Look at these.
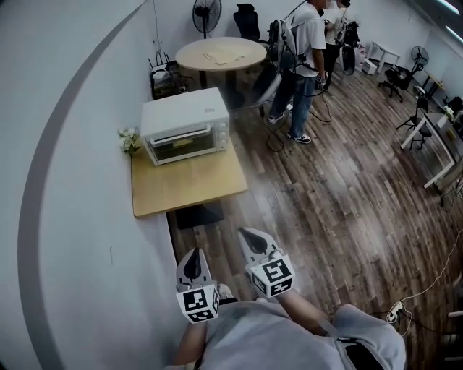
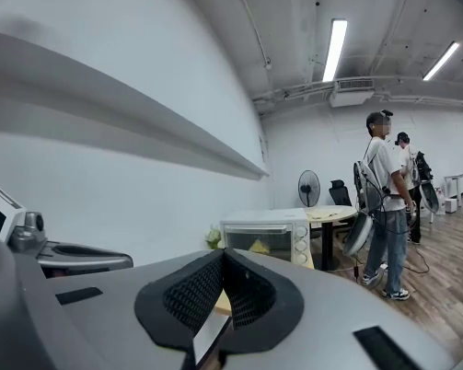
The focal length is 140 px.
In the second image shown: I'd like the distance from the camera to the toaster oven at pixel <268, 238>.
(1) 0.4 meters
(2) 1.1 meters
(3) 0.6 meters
(3)
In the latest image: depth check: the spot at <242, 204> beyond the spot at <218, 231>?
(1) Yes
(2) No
(1)
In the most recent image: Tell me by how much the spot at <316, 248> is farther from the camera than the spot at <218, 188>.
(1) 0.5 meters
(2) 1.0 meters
(2)
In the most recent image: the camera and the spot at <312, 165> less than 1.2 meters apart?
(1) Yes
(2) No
(2)
